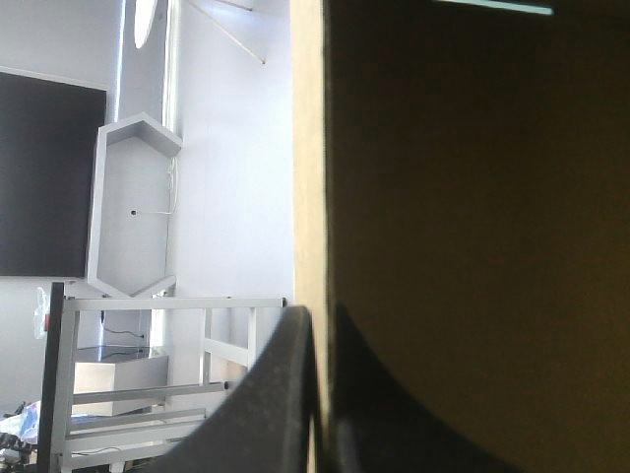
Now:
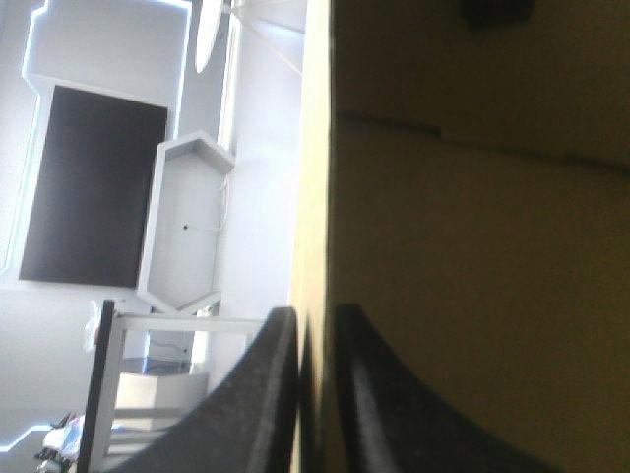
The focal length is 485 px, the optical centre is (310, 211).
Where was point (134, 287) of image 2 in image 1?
[82, 275]
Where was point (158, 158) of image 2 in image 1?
[100, 142]
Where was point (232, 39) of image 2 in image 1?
[171, 16]
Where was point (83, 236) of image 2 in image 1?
[22, 226]
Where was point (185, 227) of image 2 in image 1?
[133, 212]
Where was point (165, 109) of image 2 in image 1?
[103, 93]
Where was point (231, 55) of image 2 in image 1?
[171, 32]
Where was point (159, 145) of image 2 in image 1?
[100, 129]
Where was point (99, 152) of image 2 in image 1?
[35, 137]
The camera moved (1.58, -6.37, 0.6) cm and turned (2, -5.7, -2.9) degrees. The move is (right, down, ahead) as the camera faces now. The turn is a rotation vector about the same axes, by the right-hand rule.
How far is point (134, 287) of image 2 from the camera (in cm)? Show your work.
Same point in image 1: (82, 275)
Lens distortion: small
With the camera's turn undone = (82, 275) rotated by (-2, 5.7, 2.9) degrees = (134, 279)
Parallax in y = 279 − 287 = -8 px, too small to triangulate
Depth ≈ 531.9 cm
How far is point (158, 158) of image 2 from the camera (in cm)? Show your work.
Same point in image 1: (100, 142)
Lens distortion: small
With the camera's turn undone = (100, 142) rotated by (-2, 5.7, 2.9) degrees = (159, 152)
Parallax in y = 152 − 158 = -6 px, too small to triangulate
Depth ≈ 538.2 cm
